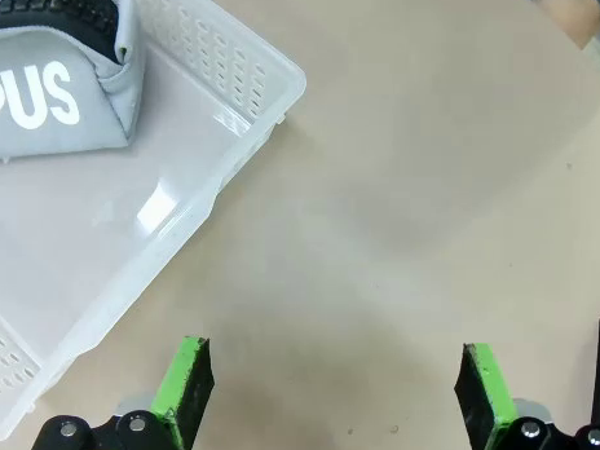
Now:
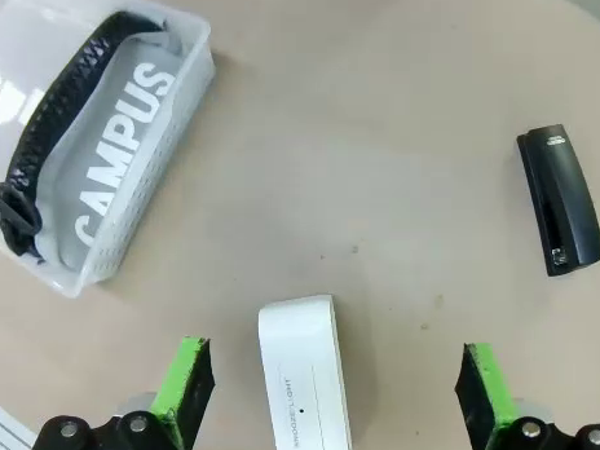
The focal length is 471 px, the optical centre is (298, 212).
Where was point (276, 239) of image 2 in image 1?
[295, 393]
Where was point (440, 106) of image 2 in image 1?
[539, 261]
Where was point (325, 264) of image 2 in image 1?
[354, 438]
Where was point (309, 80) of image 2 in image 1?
[390, 181]
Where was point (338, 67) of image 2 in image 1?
[430, 174]
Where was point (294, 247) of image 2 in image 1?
[318, 409]
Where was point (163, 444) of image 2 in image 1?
on the gripper
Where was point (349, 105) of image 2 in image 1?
[435, 231]
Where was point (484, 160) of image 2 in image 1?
[570, 340]
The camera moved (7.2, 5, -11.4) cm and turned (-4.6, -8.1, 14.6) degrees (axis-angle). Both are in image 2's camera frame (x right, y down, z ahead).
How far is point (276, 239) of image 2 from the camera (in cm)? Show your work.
Match in image 1: (295, 393)
Lens distortion: too large to triangulate
Estimated depth ≈ 35.8 cm
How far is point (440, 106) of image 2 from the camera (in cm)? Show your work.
Match in image 1: (539, 261)
Lens distortion: too large to triangulate
Estimated depth ≈ 35.3 cm
